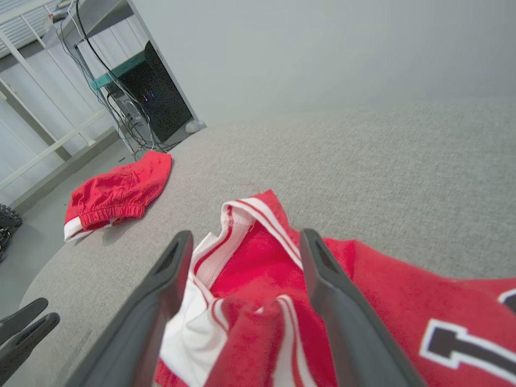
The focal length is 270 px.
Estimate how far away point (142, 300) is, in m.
0.071
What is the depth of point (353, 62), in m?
0.554
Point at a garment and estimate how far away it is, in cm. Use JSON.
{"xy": [112, 198], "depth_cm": 33.6}
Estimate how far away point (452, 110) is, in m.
0.256
